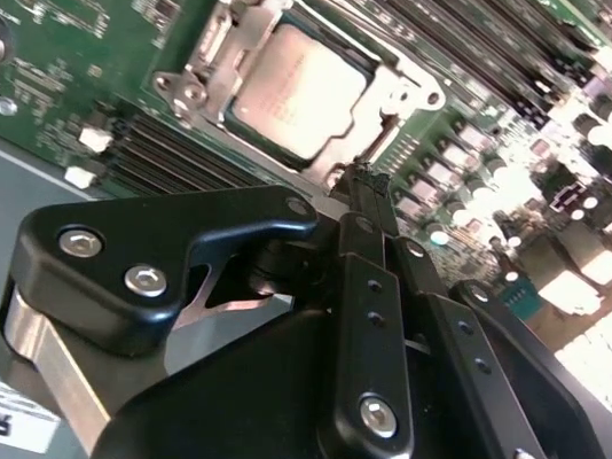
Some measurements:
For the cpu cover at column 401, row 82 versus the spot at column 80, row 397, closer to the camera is the spot at column 80, row 397.
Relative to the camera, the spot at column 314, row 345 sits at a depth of 8 cm.
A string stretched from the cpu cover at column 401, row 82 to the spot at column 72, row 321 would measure 14 cm.
